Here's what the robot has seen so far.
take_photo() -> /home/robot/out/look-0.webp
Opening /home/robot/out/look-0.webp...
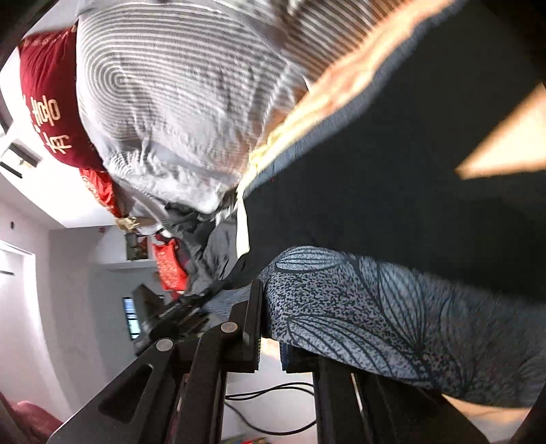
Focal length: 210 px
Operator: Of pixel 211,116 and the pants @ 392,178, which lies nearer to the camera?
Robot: The pants @ 392,178
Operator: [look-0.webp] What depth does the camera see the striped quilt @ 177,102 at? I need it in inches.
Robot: 14.0 inches
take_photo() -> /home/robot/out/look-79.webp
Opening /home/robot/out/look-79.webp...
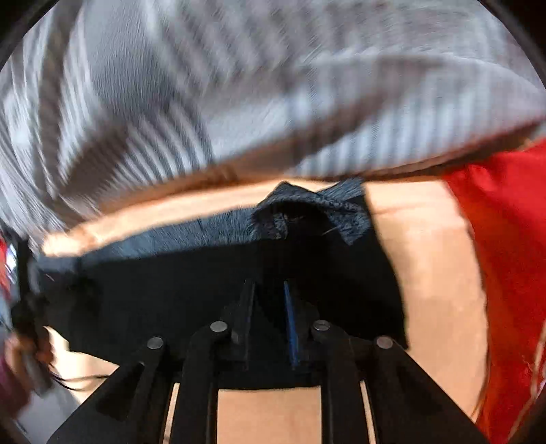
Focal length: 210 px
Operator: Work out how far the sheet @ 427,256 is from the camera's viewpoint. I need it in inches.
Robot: 5.0 inches
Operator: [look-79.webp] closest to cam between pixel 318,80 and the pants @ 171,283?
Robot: Pixel 318,80
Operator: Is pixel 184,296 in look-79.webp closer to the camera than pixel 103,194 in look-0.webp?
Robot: Yes
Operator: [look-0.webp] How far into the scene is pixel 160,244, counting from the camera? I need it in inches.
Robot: 64.7 inches
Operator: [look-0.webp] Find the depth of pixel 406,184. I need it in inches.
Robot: 7.0 inches
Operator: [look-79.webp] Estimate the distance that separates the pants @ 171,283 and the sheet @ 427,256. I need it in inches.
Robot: 8.1 inches
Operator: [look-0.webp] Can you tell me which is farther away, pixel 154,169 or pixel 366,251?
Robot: Pixel 154,169
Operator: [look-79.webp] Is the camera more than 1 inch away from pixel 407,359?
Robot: Yes
